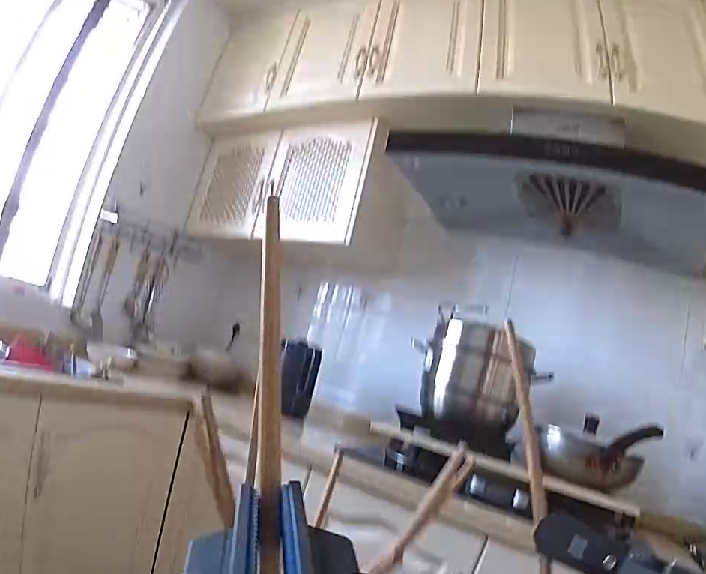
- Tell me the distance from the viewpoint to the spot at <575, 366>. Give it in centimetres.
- 125.2 centimetres
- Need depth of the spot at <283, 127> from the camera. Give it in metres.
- 1.602 metres
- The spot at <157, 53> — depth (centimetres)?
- 152.0 centimetres
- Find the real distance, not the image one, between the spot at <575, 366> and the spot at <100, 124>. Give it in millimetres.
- 1780 millimetres
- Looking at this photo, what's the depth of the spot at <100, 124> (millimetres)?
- 1462 millimetres
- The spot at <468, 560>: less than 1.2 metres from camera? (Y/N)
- Y
